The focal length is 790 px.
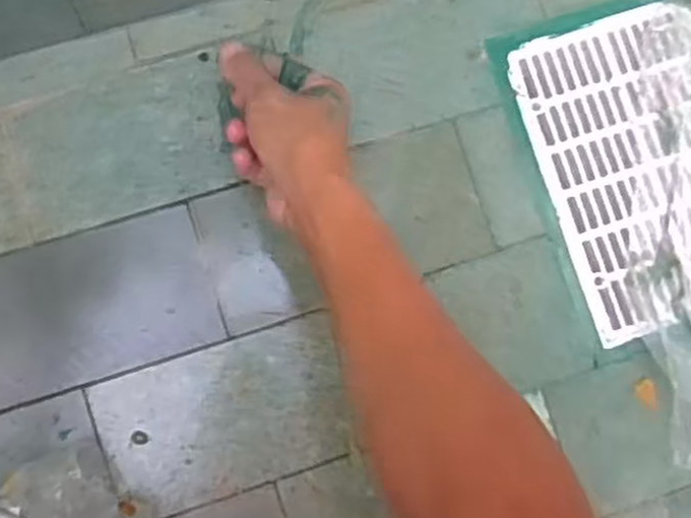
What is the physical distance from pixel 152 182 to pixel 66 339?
0.123 metres

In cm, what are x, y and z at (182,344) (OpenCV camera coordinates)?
(-11.3, 5.9, 53.9)

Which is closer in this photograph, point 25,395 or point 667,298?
point 25,395

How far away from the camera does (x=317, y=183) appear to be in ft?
1.442

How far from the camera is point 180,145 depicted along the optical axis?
557 mm

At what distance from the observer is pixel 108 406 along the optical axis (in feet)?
1.743

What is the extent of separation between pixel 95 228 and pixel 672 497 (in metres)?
0.448

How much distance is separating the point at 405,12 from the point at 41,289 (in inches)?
12.88

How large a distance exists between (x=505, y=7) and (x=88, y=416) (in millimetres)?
420

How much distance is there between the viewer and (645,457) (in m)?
0.573

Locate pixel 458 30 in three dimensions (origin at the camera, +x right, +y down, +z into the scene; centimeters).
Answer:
(8.2, -16.7, 59.1)

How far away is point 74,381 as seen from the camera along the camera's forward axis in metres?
0.531

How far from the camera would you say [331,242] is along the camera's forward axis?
1.407ft

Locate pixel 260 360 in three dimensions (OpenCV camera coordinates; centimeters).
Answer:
(-6.0, 7.1, 54.7)

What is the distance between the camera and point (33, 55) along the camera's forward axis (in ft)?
1.802

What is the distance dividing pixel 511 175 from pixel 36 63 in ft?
1.141

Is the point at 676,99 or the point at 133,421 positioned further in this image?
the point at 676,99

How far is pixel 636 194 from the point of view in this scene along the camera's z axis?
1.953 feet

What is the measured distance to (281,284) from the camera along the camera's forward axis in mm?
553

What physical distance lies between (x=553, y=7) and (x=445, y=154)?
14.1 cm
